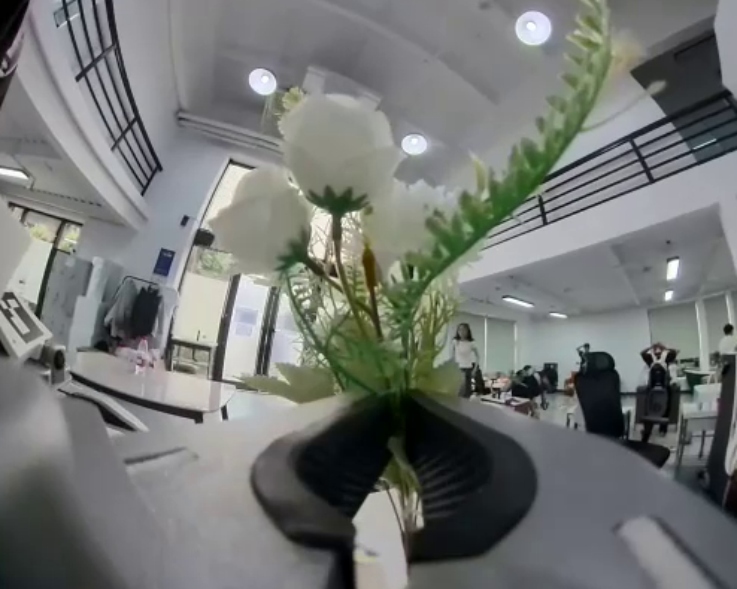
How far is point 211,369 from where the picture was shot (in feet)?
12.181

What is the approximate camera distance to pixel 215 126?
3.505 m

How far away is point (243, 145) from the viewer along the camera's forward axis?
12.867 feet

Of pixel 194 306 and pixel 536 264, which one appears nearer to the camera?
pixel 536 264

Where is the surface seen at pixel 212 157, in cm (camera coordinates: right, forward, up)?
(-332.1, 379.8, 272.8)

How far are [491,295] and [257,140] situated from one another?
633.0 cm

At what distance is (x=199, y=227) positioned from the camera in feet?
12.272

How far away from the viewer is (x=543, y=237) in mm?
2421

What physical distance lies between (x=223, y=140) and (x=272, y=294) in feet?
11.479

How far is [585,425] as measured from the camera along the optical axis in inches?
39.51

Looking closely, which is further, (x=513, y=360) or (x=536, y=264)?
(x=513, y=360)

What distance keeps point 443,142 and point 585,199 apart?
352.6 centimetres

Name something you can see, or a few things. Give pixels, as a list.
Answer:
- small blue sign (163,261)

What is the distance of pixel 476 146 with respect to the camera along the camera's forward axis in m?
3.765

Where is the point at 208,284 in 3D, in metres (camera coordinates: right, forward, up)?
(-3.051, 3.915, 0.156)

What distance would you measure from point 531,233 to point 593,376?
7.290 feet

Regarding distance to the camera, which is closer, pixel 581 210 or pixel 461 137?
pixel 581 210

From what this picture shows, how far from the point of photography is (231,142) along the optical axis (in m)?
3.819
